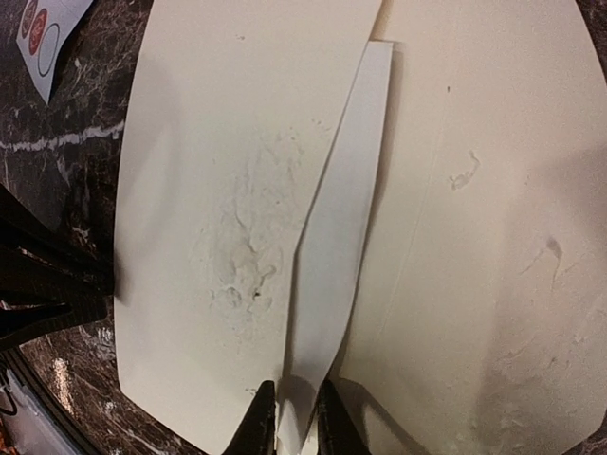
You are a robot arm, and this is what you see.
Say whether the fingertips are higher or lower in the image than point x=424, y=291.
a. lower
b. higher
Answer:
a
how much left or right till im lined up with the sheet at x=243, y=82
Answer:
left: 16 mm
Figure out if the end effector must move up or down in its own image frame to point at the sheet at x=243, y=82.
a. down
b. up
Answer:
b
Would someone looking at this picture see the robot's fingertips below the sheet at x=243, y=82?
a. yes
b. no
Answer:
a
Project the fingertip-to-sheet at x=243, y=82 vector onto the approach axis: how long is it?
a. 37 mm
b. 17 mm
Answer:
a
